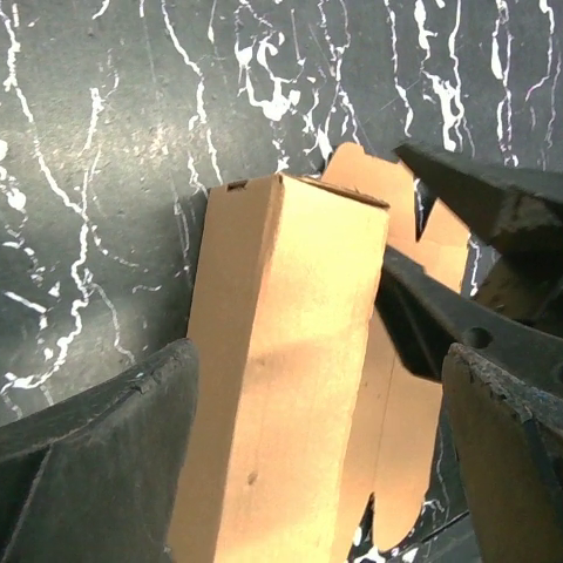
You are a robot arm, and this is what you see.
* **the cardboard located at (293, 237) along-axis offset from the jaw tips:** 0.049 meters
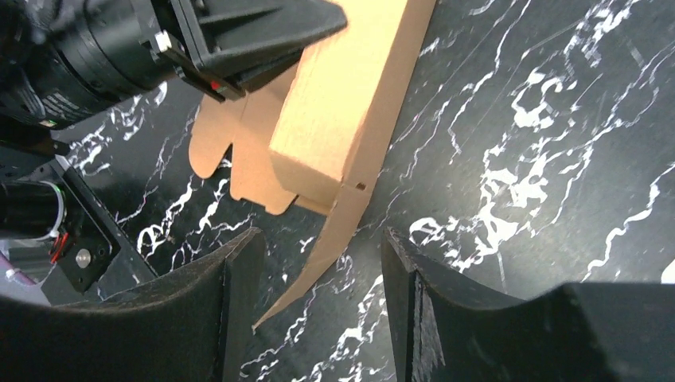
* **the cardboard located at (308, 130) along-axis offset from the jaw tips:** 0.071 meters
